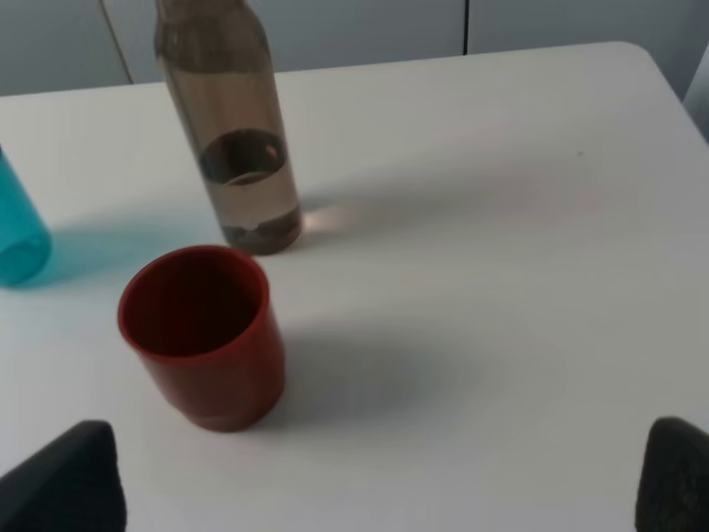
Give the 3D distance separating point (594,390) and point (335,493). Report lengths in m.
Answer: 0.167 m
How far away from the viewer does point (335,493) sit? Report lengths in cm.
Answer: 37.6 cm
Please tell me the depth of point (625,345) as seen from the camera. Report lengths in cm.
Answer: 43.0 cm
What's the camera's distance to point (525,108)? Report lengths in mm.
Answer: 600 mm
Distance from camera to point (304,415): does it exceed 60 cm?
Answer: no
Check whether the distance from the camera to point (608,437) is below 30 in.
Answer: yes
